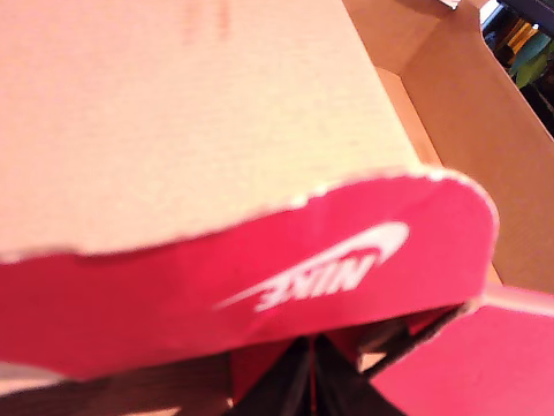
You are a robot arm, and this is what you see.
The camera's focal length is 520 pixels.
In this picture, how far from the camera is the spot at 168,392? Tell me briefly. Answer: 18.7 centimeters or so.
In this picture, how far from the camera is the spot at 453,373? Tell me briefly. Answer: 13.8 centimeters or so.
In this picture, how far from the camera is the spot at 475,335? Tell me briefly. Answer: 12.1 centimeters or so.
In this picture, how far from the camera is the spot at 492,176? Tell me briefly. Answer: 35.0 centimeters or so.
In this picture, how far from the camera is the spot at 426,289? Tell me briefly. Answer: 9.5 centimeters or so.
In this picture, how far from the camera is the spot at 420,259? Tell me briefly. Answer: 8.6 centimeters or so.
